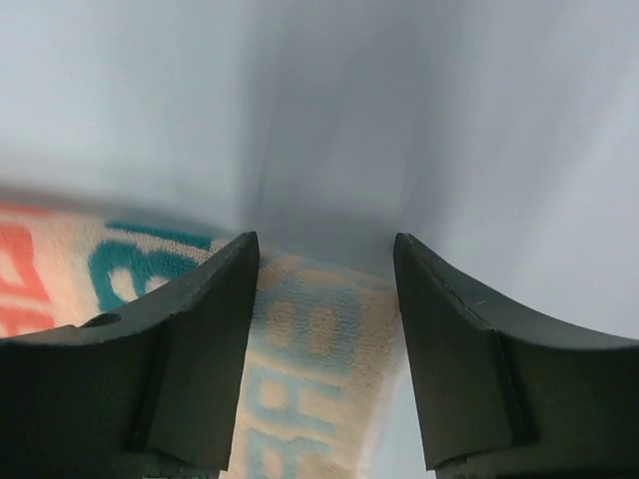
Depth estimate for the spot at pixel (598, 239), please. Use inches.
=> 5.9 inches.
Depth estimate for the spot at pixel (442, 449), please. Use inches.
=> 3.6 inches.
Depth estimate for the spot at pixel (371, 114), please. Use inches.
=> 5.7 inches.
Depth estimate for the spot at pixel (356, 331), please. Use inches.
=> 6.3 inches.
Depth estimate for the spot at pixel (201, 244), please. Use inches.
=> 6.2 inches.
Depth estimate for the spot at pixel (388, 22), please. Use inches.
=> 5.3 inches.
What's the distance between the spot at pixel (388, 22) and the spot at pixel (356, 331) (inches)?
=> 4.6 inches.
